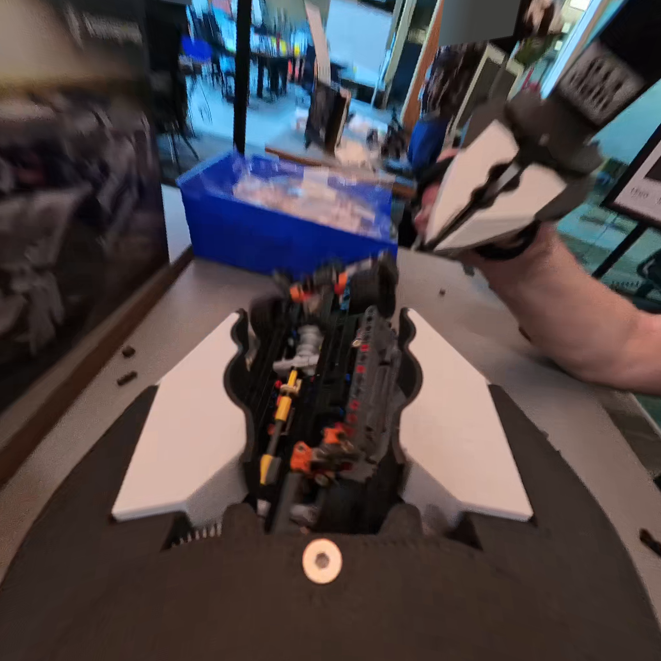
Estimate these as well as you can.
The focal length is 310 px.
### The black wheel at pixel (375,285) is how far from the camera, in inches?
8.3 inches from the camera.

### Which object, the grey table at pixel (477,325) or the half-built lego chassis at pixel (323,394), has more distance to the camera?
The grey table is the more distant one.

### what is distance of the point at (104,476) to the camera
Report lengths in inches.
That's 2.5 inches.

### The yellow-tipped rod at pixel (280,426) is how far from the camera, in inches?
Maybe 6.9 inches.

